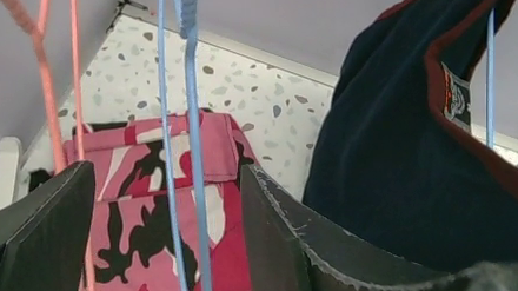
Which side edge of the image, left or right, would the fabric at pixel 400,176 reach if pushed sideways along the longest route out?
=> left
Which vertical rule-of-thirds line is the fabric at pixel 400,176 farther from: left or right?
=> left
